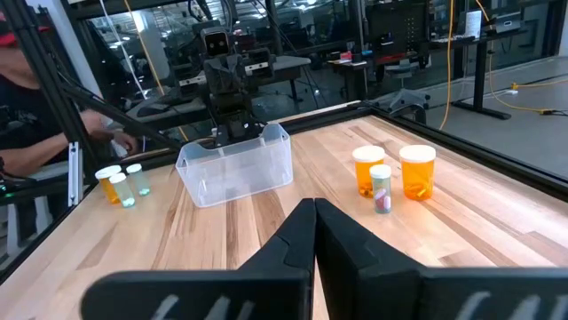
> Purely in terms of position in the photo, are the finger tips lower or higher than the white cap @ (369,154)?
The finger tips are lower in the photo.
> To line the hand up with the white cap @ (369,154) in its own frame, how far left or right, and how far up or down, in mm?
It's 101mm to the right and 80mm down in the gripper's frame.
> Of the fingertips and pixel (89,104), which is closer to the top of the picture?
Pixel (89,104) is nearer the top of the picture than the fingertips.
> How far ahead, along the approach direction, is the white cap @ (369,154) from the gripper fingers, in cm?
About 29.1cm, forward only.
